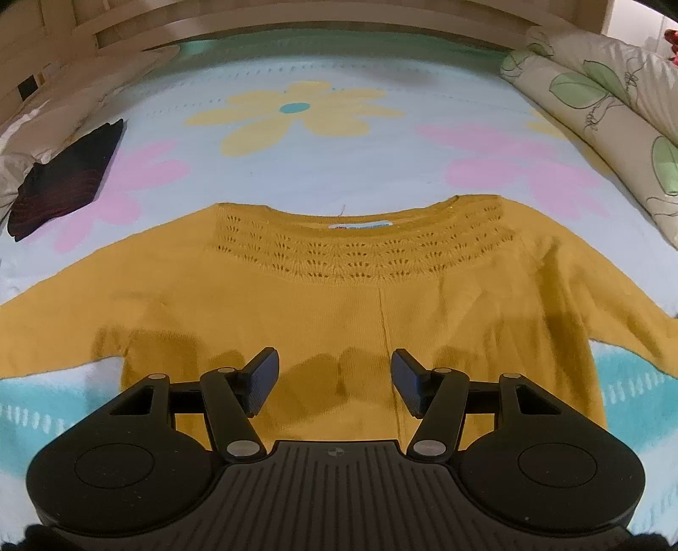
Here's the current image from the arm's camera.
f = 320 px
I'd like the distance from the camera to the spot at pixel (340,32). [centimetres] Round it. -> Estimated at 72 centimetres.
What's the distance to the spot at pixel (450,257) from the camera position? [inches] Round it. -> Approximately 10 inches.
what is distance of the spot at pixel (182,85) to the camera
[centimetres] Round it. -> I'd say 53 centimetres.
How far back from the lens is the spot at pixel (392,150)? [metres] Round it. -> It's roughly 0.37 metres from the lens.
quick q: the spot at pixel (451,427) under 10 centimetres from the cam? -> Yes.
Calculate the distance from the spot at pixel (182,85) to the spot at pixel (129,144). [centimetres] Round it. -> I get 25 centimetres.
